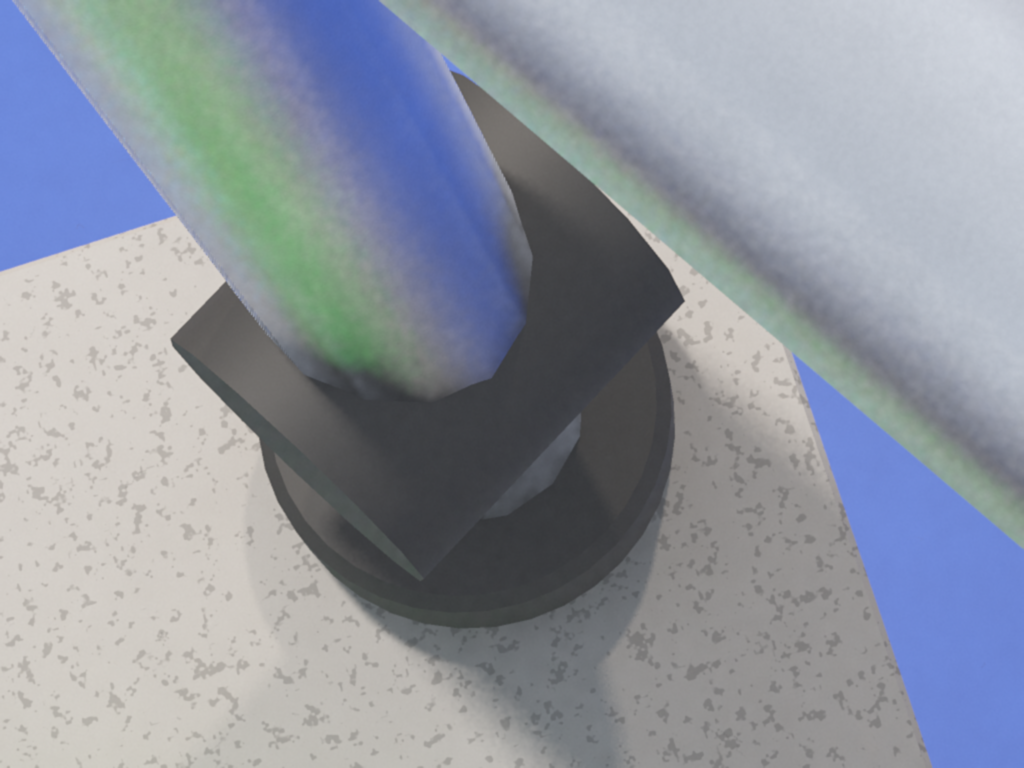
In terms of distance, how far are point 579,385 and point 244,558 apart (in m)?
0.173

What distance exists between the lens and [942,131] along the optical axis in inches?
15.25

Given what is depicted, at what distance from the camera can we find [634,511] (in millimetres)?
940

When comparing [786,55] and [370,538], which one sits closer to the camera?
[786,55]

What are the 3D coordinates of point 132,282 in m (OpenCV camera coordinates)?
(-0.113, -0.030, 1.002)

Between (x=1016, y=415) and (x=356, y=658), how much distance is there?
586mm

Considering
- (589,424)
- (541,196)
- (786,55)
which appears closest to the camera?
(786,55)

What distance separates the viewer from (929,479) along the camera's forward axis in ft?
5.943

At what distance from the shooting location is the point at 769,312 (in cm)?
41.2

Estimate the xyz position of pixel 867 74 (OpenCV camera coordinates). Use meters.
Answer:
(0.041, -0.035, 0.387)

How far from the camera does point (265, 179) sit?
27.16 inches

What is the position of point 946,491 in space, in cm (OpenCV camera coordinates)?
(23.3, 5.8, 180.9)

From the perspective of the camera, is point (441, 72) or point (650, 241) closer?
point (441, 72)

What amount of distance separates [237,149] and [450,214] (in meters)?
0.087

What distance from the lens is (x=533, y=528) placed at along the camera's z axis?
3.078 feet

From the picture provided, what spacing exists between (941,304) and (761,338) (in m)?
0.588

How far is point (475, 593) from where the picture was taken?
0.935 m

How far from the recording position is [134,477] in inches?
38.88

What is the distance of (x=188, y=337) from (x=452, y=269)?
98 mm

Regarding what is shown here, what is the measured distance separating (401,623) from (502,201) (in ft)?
0.708

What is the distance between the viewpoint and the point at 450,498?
2.723 ft

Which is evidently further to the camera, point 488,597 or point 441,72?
point 488,597

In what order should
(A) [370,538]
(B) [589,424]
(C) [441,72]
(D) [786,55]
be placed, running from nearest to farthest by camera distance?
(D) [786,55] → (C) [441,72] → (A) [370,538] → (B) [589,424]
